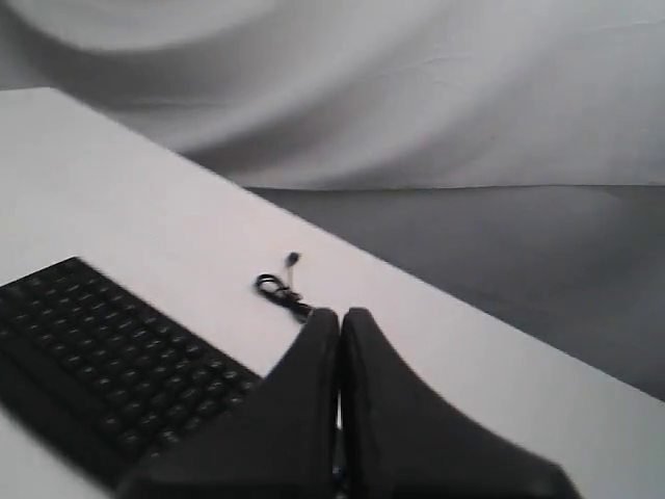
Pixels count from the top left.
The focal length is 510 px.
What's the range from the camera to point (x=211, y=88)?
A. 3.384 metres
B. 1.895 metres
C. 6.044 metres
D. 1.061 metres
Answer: D
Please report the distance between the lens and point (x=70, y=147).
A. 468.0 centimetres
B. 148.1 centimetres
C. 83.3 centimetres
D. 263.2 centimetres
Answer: C
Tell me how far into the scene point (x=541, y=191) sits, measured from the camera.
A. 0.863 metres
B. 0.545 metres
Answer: A
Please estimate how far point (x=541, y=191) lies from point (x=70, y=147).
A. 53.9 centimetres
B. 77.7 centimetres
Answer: B
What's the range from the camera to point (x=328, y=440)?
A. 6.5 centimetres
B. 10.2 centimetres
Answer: A
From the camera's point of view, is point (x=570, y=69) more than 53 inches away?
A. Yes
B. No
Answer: B
